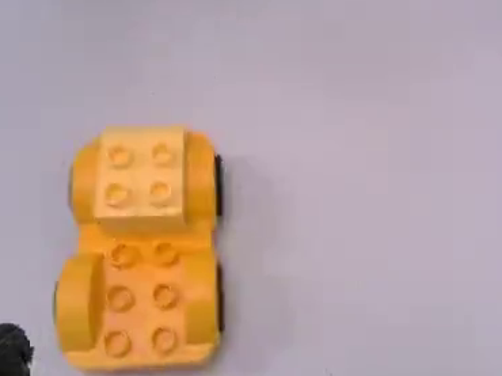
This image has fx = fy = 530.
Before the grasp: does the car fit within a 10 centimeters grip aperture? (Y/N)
Y
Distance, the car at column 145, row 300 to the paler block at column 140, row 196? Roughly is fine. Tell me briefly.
approx 4 centimeters
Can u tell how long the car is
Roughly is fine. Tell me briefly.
around 9 centimeters
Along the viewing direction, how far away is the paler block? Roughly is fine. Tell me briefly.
Around 19 centimeters.
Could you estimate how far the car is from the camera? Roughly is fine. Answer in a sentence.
Its depth is about 19 centimeters.
